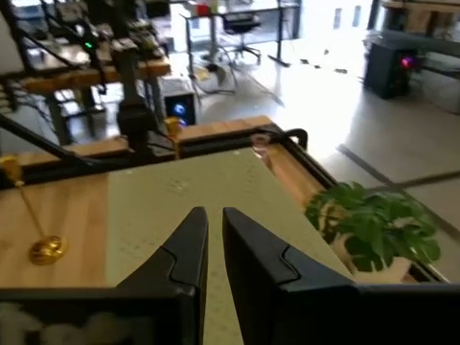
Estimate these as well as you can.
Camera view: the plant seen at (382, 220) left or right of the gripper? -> Should be right.
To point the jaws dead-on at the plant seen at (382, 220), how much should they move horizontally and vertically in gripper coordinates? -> Move 22.6 centimeters right and 13.5 centimeters down.
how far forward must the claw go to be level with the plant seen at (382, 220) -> About 24.3 centimeters.
